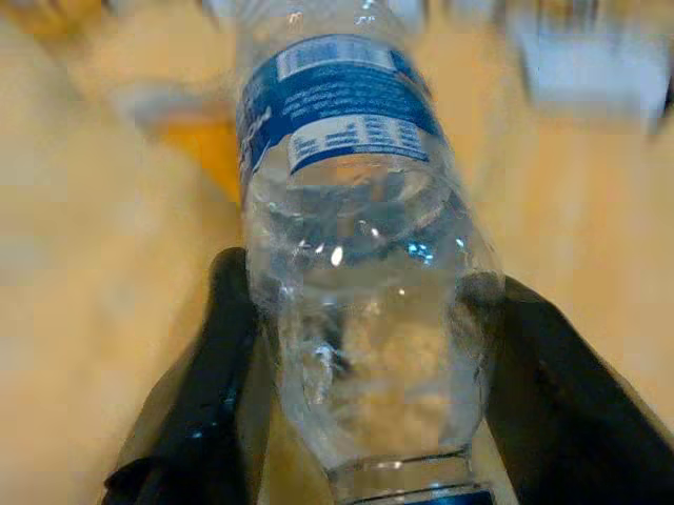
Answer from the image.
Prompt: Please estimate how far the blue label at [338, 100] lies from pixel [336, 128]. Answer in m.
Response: 0.009 m

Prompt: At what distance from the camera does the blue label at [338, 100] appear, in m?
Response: 0.094 m

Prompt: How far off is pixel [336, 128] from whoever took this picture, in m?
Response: 0.090 m

